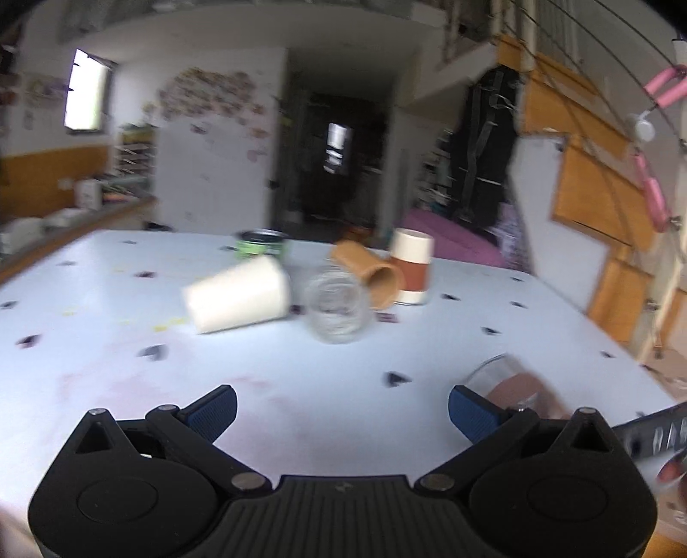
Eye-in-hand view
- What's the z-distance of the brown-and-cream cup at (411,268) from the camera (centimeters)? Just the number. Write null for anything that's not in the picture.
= 46.8
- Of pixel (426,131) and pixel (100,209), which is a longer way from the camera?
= pixel (426,131)
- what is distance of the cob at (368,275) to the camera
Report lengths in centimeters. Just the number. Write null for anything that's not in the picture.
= null
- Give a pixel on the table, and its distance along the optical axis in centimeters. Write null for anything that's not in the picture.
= (301,377), 30.2cm
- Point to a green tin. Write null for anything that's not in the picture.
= (262,242)
